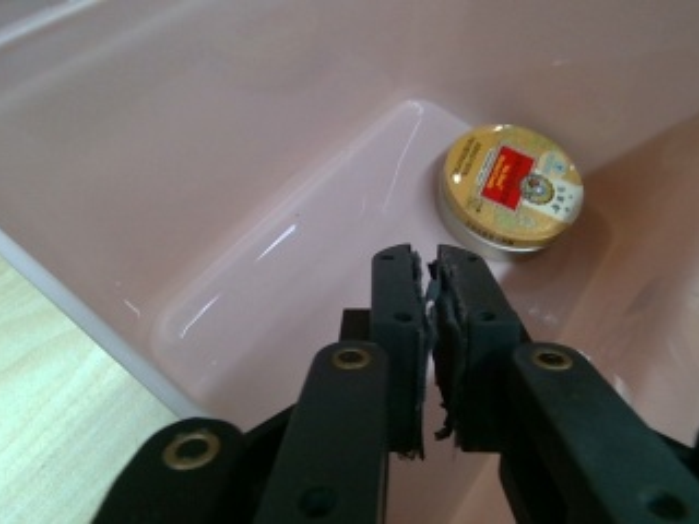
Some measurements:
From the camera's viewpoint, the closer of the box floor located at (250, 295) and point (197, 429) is point (197, 429).
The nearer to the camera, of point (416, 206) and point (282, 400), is point (282, 400).
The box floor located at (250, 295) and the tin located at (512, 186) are 13 cm apart.
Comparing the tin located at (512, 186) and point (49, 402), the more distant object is the tin located at (512, 186).
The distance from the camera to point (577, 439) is 5 cm.
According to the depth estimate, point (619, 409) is 6 cm from the camera.
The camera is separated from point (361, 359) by 7 cm.
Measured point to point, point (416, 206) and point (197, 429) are 19 cm apart.
